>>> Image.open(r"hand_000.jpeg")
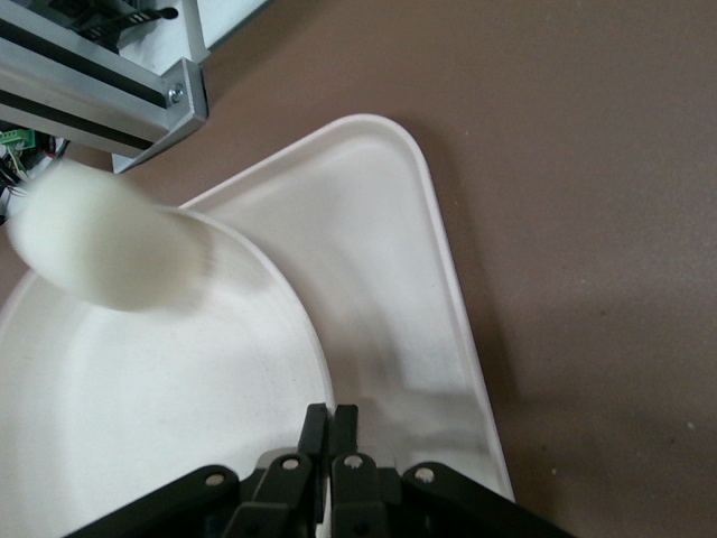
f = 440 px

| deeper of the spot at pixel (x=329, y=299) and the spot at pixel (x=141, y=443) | spot at pixel (x=141, y=443) |
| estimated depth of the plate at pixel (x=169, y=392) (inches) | 8 |
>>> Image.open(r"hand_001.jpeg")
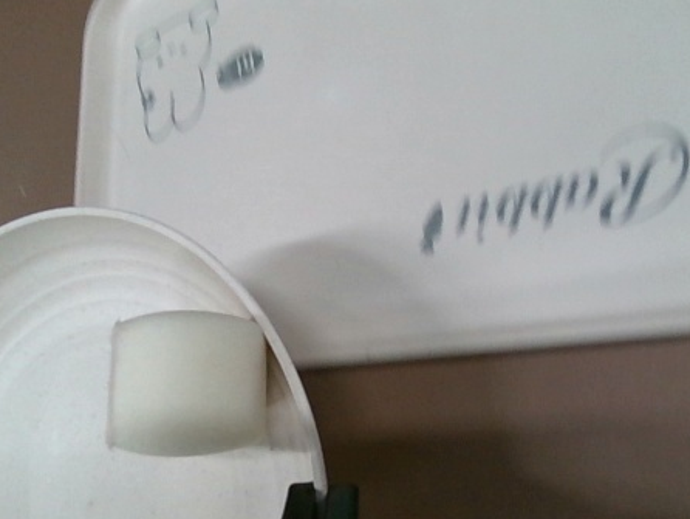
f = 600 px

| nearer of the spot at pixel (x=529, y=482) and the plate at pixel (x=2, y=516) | spot at pixel (x=529, y=482) |
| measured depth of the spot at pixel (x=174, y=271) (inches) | 8 |
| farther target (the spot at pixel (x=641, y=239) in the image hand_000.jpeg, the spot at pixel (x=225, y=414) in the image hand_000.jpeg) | spot at pixel (x=225, y=414) in the image hand_000.jpeg |
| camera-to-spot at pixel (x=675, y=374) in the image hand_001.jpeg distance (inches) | 6 |
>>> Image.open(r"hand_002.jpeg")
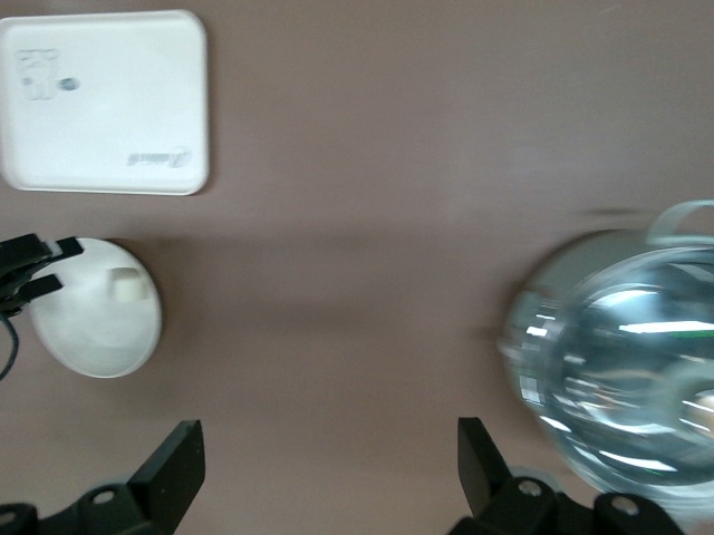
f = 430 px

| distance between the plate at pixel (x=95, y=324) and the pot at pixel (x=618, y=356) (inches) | 26 |
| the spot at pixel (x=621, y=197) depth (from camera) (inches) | 18 |
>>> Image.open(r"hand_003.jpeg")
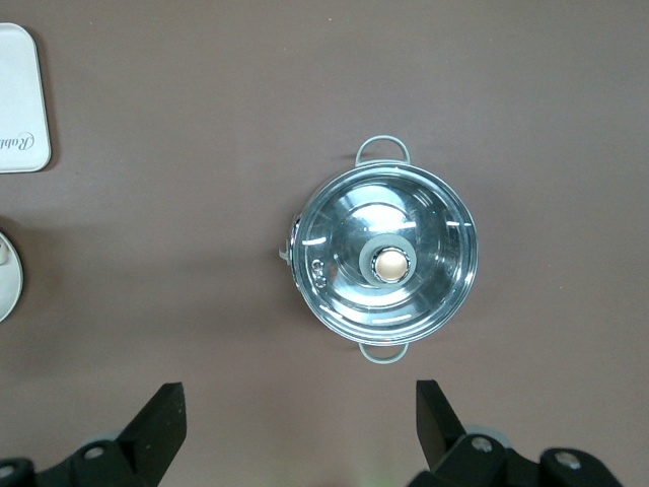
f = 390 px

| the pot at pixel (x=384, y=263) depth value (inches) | 18 |
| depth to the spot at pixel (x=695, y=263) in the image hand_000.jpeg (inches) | 5 |
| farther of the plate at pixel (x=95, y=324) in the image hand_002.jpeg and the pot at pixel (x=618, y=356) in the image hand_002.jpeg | plate |
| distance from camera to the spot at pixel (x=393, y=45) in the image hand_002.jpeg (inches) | 19 |
